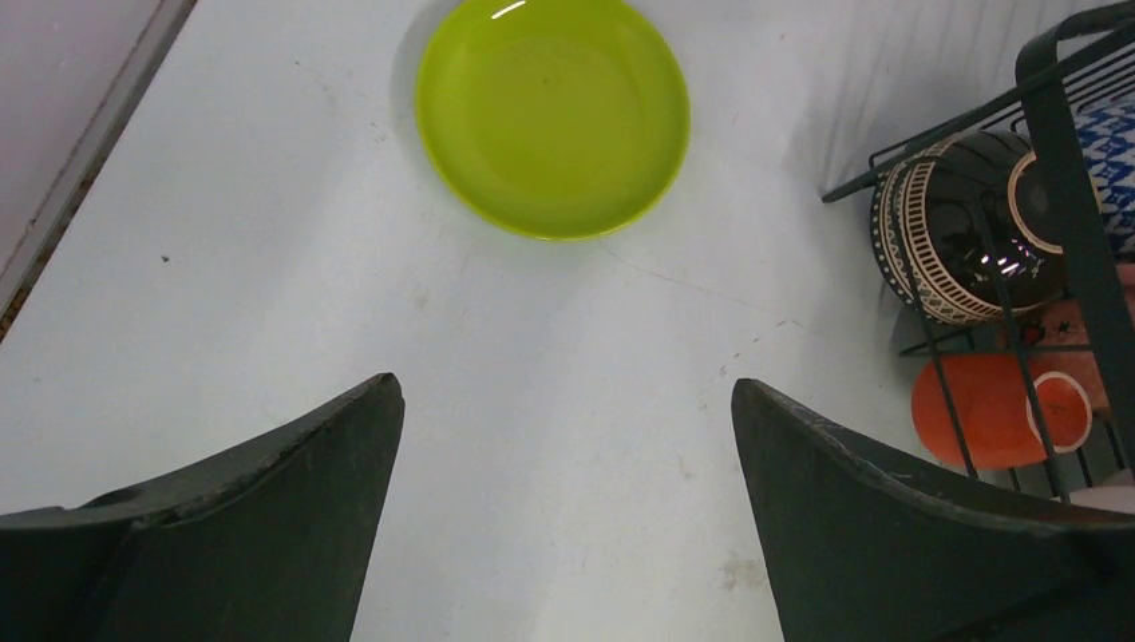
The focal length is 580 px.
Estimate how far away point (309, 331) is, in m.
0.295
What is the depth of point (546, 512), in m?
0.304
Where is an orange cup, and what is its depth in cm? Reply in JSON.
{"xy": [983, 375], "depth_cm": 28.8}
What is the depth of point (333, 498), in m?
0.107
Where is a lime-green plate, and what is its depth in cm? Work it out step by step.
Pixel: (553, 100)
Edge pixels: (418, 119), (688, 119)
Apparent span = 688 - 418 = 270 px
Physical span ≈ 15.0 cm
Depth = focal length × physical span / apparent span = 580 × 15.0 / 270 = 32.2 cm
